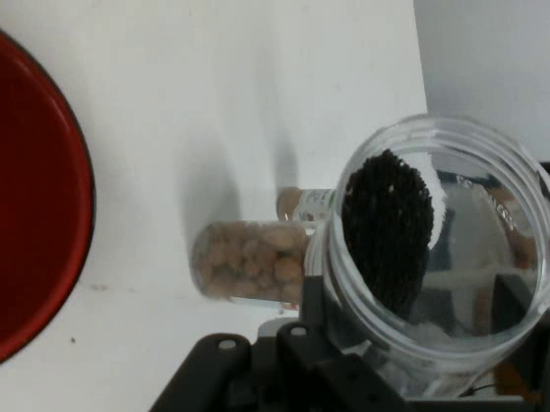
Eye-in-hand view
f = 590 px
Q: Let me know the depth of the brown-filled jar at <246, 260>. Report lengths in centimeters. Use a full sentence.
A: In camera coordinates, the brown-filled jar at <246, 260> has a depth of 41.6 centimeters.
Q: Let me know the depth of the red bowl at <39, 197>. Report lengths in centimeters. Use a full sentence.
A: In camera coordinates, the red bowl at <39, 197> has a depth of 30.0 centimeters.
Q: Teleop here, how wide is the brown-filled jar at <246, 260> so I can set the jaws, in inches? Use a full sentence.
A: Width-wise, the brown-filled jar at <246, 260> comes in at 2.2 inches.
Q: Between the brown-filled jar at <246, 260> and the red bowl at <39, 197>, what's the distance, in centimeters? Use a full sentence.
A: The distance of the brown-filled jar at <246, 260> from the red bowl at <39, 197> is about 15.1 centimeters.
